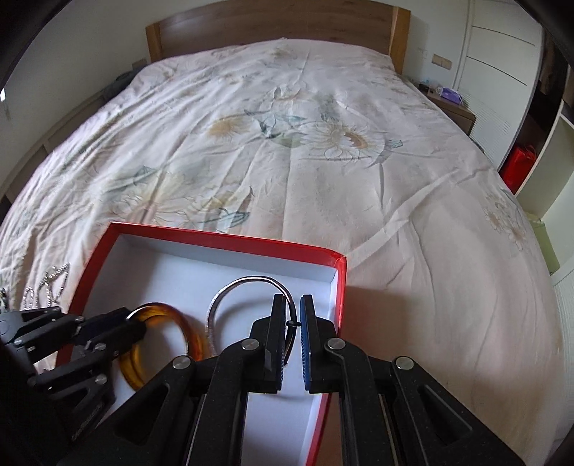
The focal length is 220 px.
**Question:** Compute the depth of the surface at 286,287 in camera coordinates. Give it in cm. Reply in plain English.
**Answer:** Looks like 15.4 centimeters.

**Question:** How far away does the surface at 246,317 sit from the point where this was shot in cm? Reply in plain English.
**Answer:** Roughly 14.5 centimeters from the viewpoint.

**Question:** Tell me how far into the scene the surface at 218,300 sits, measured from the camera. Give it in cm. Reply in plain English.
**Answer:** About 14.7 centimeters from the camera.

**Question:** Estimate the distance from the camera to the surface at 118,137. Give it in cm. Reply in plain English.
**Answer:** It's about 31.5 centimeters away.

